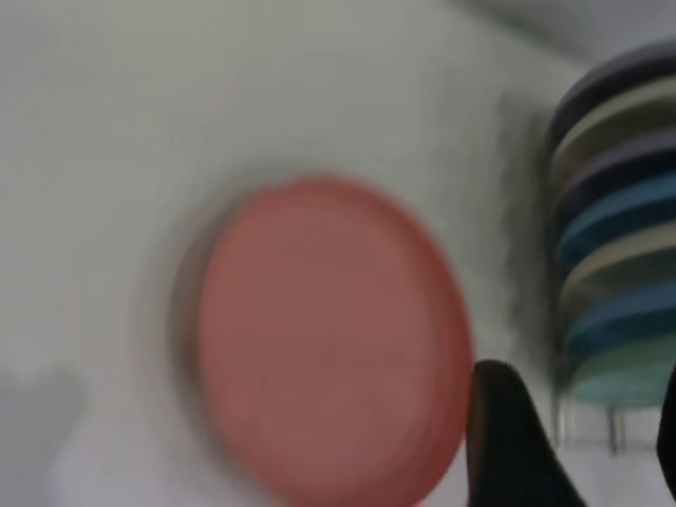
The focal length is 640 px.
Operator: what is distance of the surface at (487,201) to the camera
A) 545 mm
B) 351 mm
C) 847 mm
Robot: A)
Operator: I'd like to know the distance between the surface at (1,64) and the surface at (501,330).
A) 219 mm
B) 386 mm
Robot: B)
Operator: Checking: how far is the surface at (501,330) from my camera right now?
A) 519 mm
B) 264 mm
C) 2016 mm
D) 1023 mm
Robot: A)
